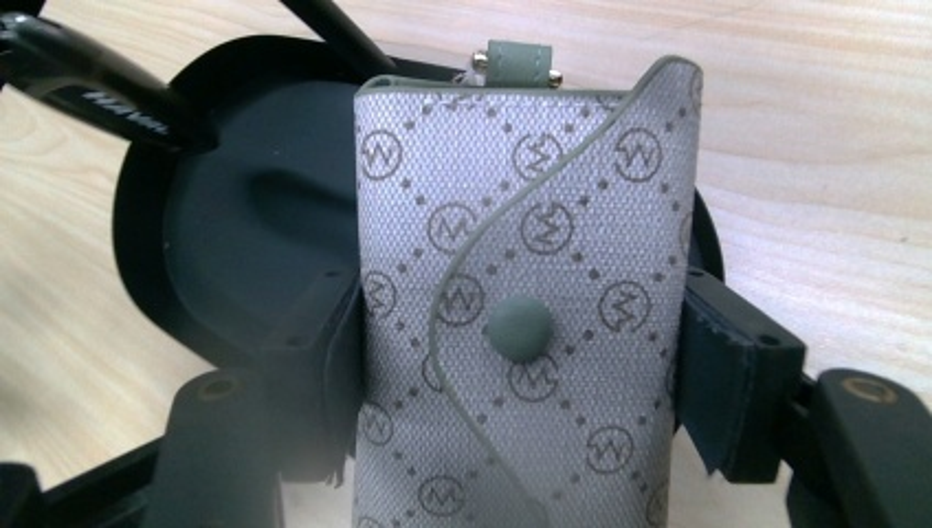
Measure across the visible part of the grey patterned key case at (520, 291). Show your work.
Physical span: about 5.2 cm
Edge pixels: (364, 291), (681, 293)
Apparent span = sqrt((681 - 364)^2 + (293 - 291)^2) = 317 px
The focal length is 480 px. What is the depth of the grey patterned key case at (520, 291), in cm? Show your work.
Distance = focal length * physical span / apparent span = 480 * 5.2 / 317 = 7.9 cm
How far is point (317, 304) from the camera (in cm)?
7.9
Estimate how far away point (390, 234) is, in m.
0.077
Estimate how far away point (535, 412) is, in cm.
7.9
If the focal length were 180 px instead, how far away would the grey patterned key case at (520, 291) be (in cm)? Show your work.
Distance = focal length * physical span / apparent span = 180 * 5.2 / 317 = 3.0 cm
